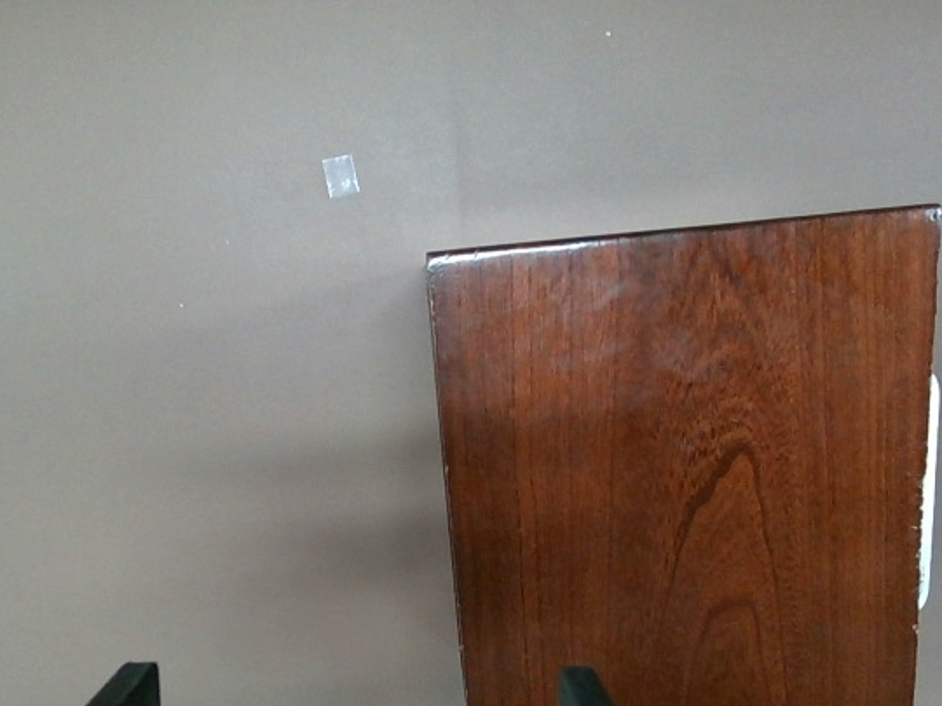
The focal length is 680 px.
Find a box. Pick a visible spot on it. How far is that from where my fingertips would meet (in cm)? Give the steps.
Where the fingertips would meet: pixel (360, 681), depth ≈ 16.4 cm
Box: pixel (686, 506), depth ≈ 36.2 cm
Ahead = object depth − fingertip depth = 36.2 − 16.4 = 19.8 cm
Right of the fingertips ≈ 16.2 cm
Down from the fingertips ≈ -1.9 cm
Straight-line distance = √(ahead² + right² + down²) = √(19.8² + 16.2² + (-1.9)²) = 25.7 cm
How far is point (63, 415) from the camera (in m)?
0.572
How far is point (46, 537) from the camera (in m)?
0.594
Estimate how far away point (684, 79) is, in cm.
51.4
